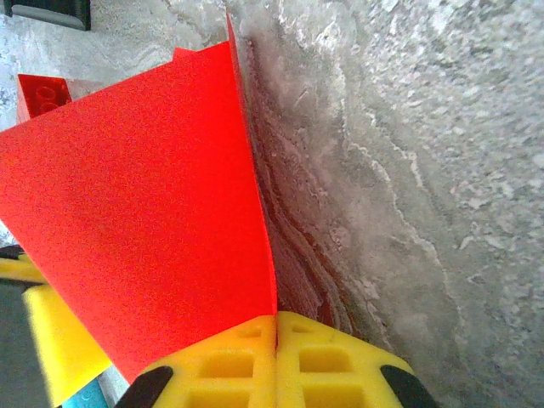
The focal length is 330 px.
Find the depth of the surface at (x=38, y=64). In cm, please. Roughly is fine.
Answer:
34 centimeters.
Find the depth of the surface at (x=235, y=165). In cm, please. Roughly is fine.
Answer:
10 centimeters.
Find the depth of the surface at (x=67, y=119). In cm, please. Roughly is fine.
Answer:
10 centimeters.
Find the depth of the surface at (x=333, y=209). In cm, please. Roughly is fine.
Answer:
9 centimeters.
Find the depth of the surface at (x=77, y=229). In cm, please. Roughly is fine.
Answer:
10 centimeters.
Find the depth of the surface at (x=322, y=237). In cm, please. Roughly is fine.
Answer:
10 centimeters.
